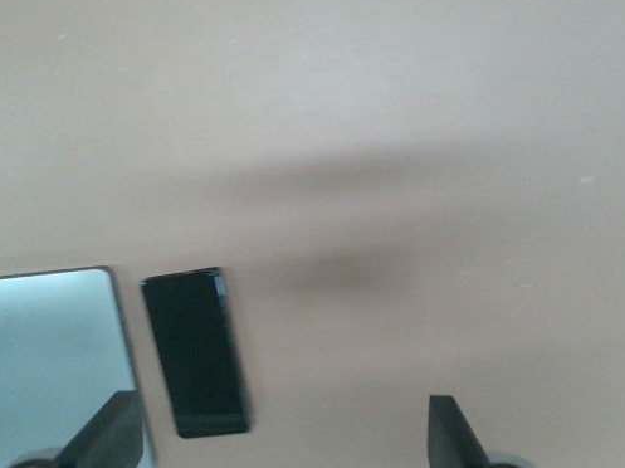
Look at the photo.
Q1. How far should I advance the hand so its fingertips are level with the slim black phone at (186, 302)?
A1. 263 millimetres

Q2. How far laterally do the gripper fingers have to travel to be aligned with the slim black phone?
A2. Left by 106 millimetres

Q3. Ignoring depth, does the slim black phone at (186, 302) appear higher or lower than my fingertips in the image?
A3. Higher

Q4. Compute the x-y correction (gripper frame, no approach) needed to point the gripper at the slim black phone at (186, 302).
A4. Left by 106 millimetres; down by 36 millimetres

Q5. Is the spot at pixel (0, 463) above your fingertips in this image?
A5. No

